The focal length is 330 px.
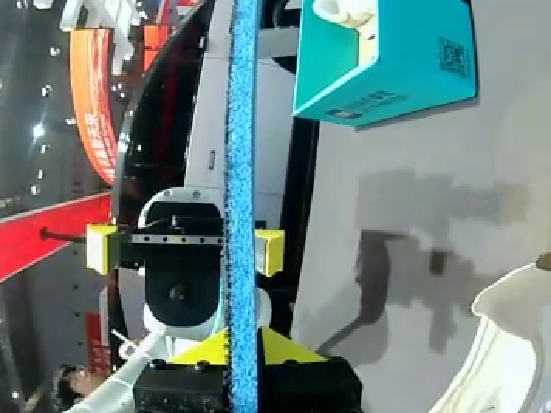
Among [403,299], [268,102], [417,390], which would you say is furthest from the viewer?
[268,102]

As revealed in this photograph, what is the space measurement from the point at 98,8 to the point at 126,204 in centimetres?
542.0

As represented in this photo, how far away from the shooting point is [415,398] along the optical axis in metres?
0.353

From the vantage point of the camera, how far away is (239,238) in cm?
7.5

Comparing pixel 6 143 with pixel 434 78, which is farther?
pixel 6 143

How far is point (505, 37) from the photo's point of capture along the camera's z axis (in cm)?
25.7

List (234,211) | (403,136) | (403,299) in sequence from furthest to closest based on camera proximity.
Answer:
(403,136), (403,299), (234,211)

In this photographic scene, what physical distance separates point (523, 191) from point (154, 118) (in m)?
2.666

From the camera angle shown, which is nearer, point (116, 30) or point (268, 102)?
point (268, 102)

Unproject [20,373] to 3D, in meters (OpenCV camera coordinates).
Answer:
(-5.291, 3.573, 4.697)

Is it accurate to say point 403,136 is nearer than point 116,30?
Yes

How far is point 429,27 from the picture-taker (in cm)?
29.3

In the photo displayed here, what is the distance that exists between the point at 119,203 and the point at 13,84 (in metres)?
4.145

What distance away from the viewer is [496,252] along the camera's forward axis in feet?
0.918

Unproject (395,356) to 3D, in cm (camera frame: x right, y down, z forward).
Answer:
(18.1, 21.9, 42.6)

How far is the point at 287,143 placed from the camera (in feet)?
8.814

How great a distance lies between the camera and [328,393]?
7.3cm

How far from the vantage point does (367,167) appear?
0.606 metres

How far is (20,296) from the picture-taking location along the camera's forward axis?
490.6 centimetres

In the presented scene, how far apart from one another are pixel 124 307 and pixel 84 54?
507.8cm

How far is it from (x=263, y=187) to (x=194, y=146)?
2.172 feet

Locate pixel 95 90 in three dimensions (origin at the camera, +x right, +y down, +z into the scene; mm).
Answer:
(-3356, -2225, 5252)

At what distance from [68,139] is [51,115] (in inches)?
24.70
